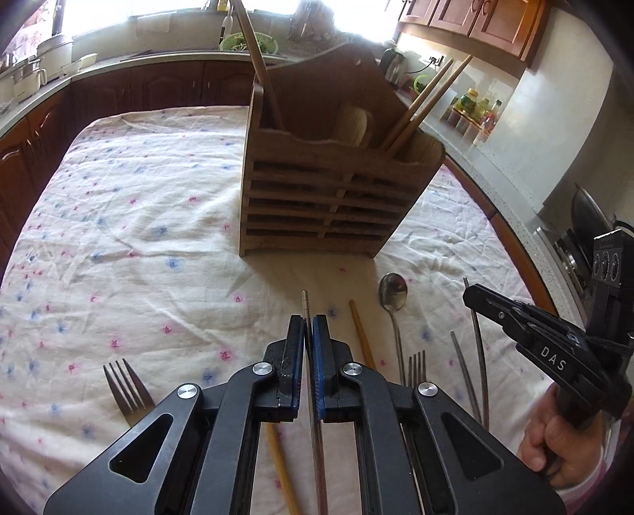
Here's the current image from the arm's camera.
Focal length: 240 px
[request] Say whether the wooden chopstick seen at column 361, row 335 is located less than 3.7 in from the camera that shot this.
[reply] No.
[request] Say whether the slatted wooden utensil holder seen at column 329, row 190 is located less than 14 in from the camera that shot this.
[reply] Yes.
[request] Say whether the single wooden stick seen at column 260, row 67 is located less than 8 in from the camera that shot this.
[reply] Yes.
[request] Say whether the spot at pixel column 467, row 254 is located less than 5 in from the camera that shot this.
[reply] No.
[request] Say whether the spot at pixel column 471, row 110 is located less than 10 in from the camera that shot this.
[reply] No.
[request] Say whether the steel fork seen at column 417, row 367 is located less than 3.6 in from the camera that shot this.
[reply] No.
